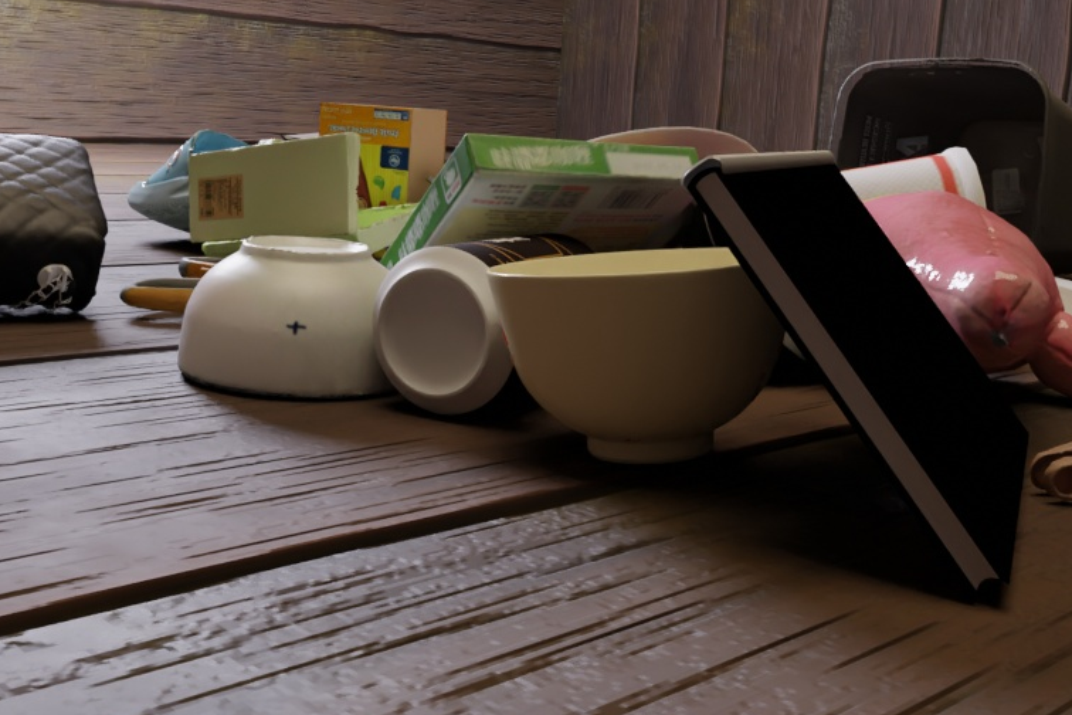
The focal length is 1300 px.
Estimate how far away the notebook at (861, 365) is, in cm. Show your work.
Edge pixels: (706, 158), (1000, 600)
Physical size ~ 19.3 cm
Size in pixels = sqrt((1000 - 706)**2 + (600 - 158)**2) = 531 px
Distance from the camera = focal length * physical size / size in pixels = 1300 * 19.3 / 531 = 47.3 cm
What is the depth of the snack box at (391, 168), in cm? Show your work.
Edge pixels: (382, 105), (382, 253)
Physical size ~ 10.8 cm
Size in pixels = 253 - 105 = 148 px
Distance from the camera = focal length * physical size / size in pixels = 1300 * 10.8 / 148 = 94.9 cm
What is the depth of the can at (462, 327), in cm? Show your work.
Edge pixels: (388, 380), (586, 249)
Physical size ~ 10.9 cm
Size in pixels = sqrt((586 - 388)**2 + (380 - 249)**2) = 237 px
Distance from the camera = focal length * physical size / size in pixels = 1300 * 10.9 / 237 = 59.8 cm
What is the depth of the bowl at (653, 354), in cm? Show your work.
Edge pixels: (503, 331), (783, 333)
Physical size ~ 10.8 cm
Size in pixels = sqrt((783 - 503)**2 + (333 - 331)**2) = 280 px
Distance from the camera = focal length * physical size / size in pixels = 1300 * 10.8 / 280 = 50.1 cm
